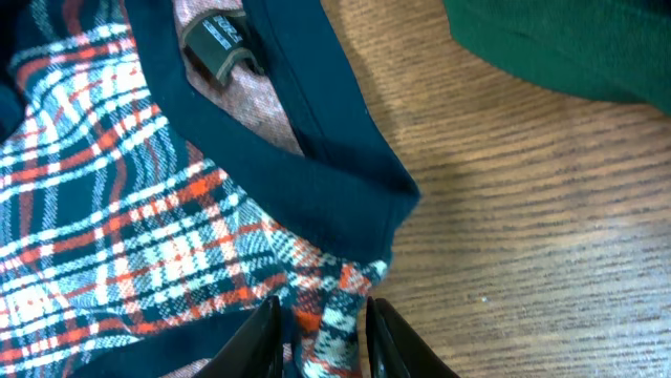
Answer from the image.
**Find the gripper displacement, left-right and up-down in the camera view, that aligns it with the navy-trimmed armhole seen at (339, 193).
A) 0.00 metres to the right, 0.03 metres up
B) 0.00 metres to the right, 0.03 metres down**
A) 0.00 metres to the right, 0.03 metres up

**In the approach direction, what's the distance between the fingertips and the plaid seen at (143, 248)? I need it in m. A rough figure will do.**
0.03 metres

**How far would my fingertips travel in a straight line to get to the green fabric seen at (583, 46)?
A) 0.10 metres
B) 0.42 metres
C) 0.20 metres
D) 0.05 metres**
A) 0.10 metres

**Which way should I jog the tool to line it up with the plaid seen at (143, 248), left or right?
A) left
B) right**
A) left

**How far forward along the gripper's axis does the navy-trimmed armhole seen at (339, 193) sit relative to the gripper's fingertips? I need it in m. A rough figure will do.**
0.02 metres

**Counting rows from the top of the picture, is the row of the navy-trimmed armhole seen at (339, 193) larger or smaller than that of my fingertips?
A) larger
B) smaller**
B) smaller

